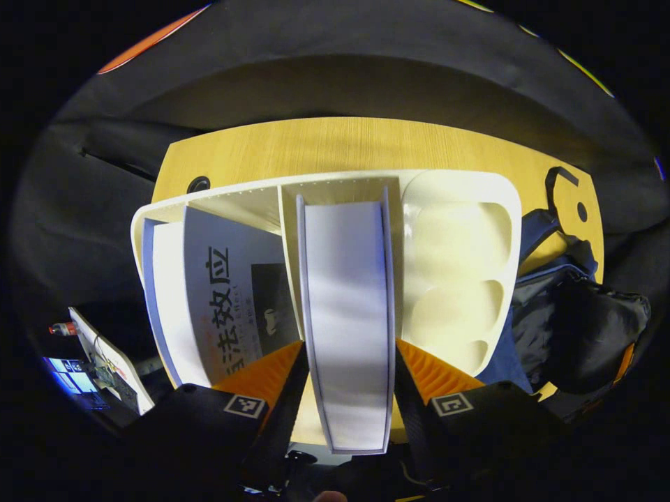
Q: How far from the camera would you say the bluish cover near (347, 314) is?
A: 9.4 cm.
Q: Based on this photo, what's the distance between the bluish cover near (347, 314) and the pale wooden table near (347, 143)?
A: 31.1 cm.
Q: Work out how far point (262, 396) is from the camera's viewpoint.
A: 7.4 cm.
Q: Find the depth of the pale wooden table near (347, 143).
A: 31.0 cm.
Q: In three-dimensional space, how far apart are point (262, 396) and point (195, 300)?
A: 5.7 cm.
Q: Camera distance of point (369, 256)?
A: 9.5 cm.
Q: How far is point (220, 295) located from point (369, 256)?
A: 8.0 cm.
